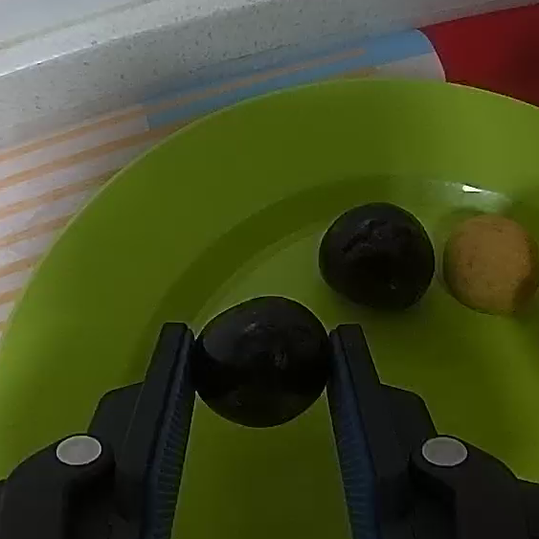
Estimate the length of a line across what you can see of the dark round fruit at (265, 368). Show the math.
Actual size ≈ 2.5 cm
Endpoints: (234, 306), (291, 420)
Apparent size = √((291 − 234)² + (420 − 306)²) = 127 px
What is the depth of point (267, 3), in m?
0.182
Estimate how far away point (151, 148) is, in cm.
16.9
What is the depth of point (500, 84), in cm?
20.1
